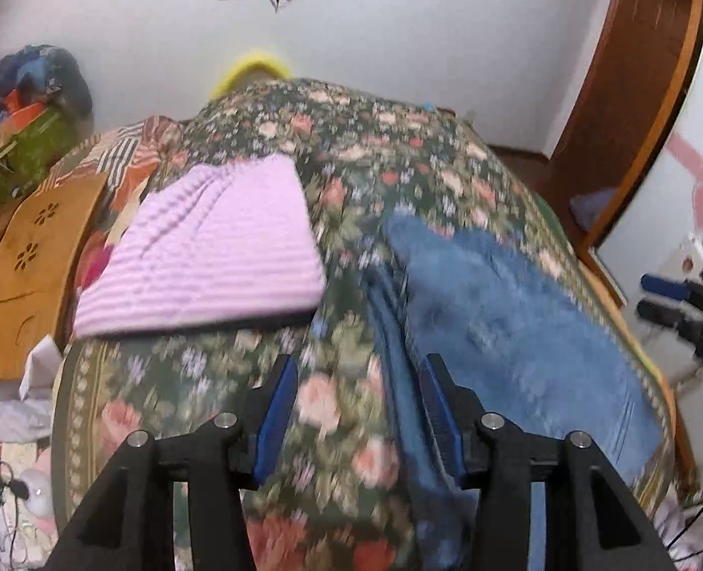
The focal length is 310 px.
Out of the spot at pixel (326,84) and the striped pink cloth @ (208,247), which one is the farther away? Between the spot at pixel (326,84) and the striped pink cloth @ (208,247), the one lying at greater depth is the spot at pixel (326,84).
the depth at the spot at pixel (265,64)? The distance between the camera and the spot at pixel (265,64) comes out to 1131 mm.
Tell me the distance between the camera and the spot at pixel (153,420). In camera coordinates, the spot at pixel (153,420) has a depth of 202 mm.
